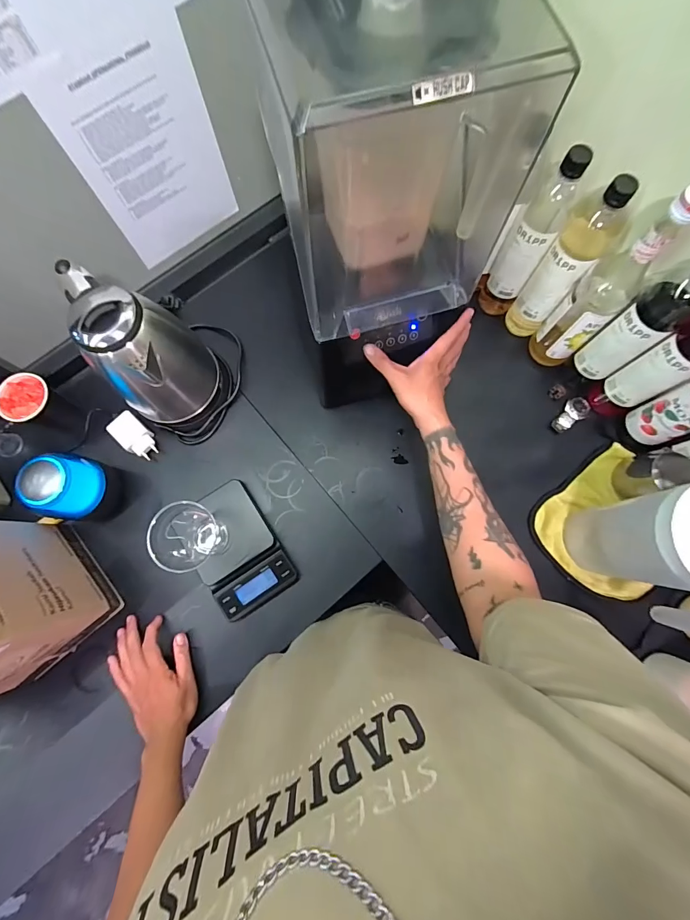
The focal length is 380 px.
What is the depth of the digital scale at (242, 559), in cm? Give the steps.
Endpoints: (202, 499), (267, 602)
Actual size ≈ 19.7 cm
Apparent size = √((267 − 202)² + (602 − 499)²) = 122 px
Distance = focal length × actual size ÷ apparent size = 380 × 19.7 ÷ 122 = 61.4 cm
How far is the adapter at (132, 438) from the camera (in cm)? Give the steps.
Endpoints: (117, 415), (157, 453)
Actual size ≈ 9.6 cm
Apparent size = √((157 − 117)² + (453 − 415)²) = 55 px
Distance = focal length × actual size ÷ apparent size = 380 × 9.6 ÷ 55 = 66.3 cm
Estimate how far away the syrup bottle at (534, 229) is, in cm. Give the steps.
Endpoints: (590, 148), (482, 311)
Actual size ≈ 30.9 cm
Apparent size = √((590 − 482)² + (311 − 148)²) = 196 px
Distance = focal length × actual size ÷ apparent size = 380 × 30.9 ÷ 196 = 59.9 cm
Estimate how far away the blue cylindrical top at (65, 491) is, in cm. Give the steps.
Endpoints: (14, 485), (106, 485)
Actual size ≈ 13.5 cm
Apparent size = 106 − 14 = 92 px
Distance = focal length × actual size ÷ apparent size = 380 × 13.5 ÷ 92 = 55.8 cm
